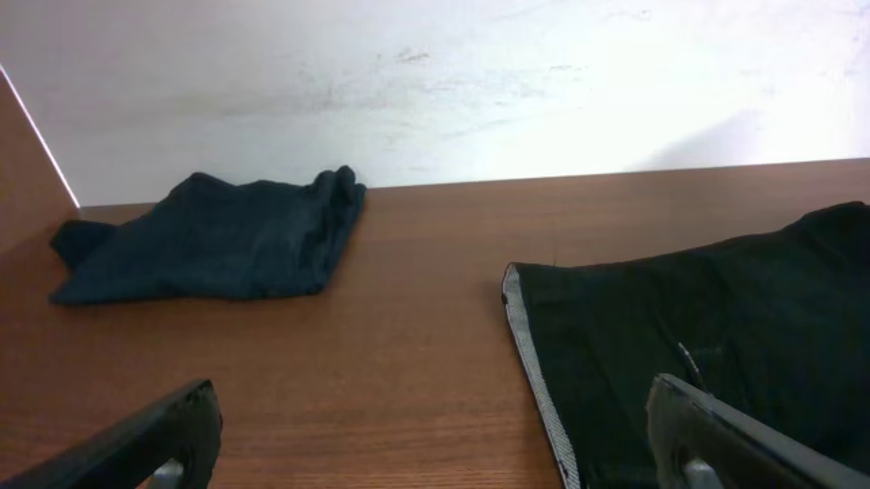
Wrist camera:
Range to the black garment at <231, 242> in centimetres? Leave out the unit. 48
